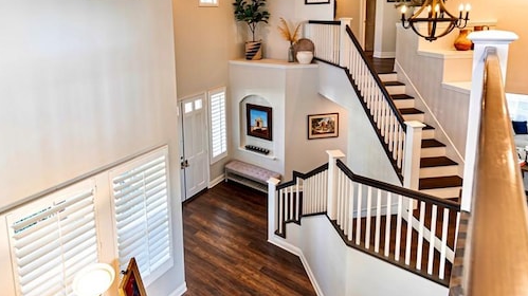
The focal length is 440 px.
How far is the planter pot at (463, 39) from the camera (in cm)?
641.2
